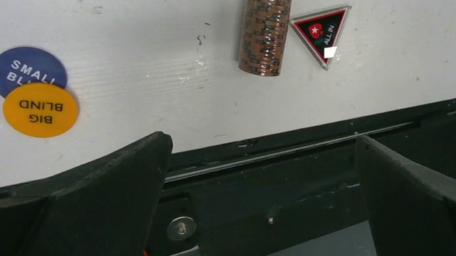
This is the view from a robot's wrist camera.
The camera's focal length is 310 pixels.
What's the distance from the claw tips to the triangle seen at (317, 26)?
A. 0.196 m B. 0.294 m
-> A
